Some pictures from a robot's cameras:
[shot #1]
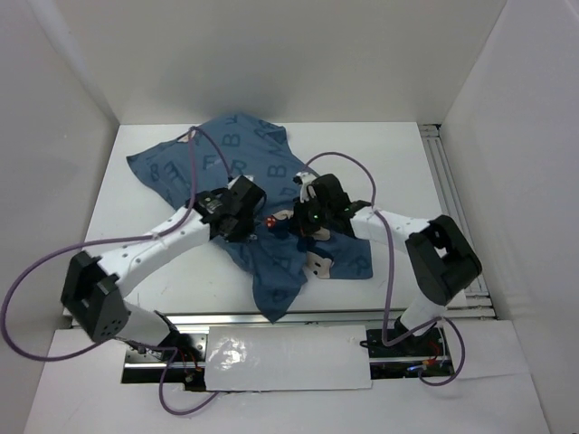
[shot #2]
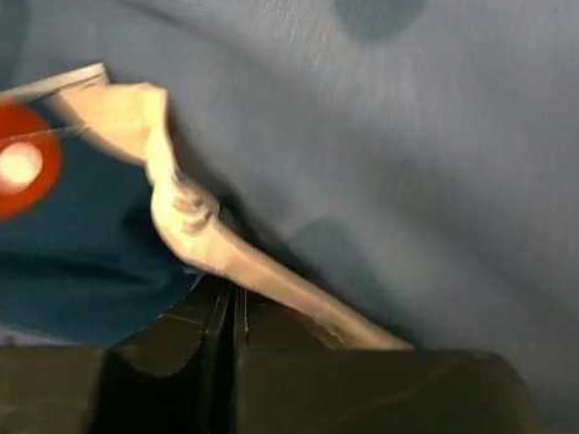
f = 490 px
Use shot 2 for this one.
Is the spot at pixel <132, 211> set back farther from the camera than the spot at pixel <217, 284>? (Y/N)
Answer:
Y
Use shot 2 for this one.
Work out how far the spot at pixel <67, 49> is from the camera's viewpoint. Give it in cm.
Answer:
About 13.4 cm
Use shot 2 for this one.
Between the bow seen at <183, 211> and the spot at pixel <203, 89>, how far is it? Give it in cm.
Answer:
About 3.2 cm
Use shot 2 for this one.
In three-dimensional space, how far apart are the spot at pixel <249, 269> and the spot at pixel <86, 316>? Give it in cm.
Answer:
About 5.5 cm
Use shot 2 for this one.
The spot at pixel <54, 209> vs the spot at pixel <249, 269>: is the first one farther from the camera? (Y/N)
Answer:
Y
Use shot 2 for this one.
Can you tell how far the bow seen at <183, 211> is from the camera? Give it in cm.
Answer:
About 11.6 cm
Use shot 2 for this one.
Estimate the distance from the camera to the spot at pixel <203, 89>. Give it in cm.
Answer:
About 12.3 cm
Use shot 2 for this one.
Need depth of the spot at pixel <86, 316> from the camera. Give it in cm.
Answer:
About 13.4 cm
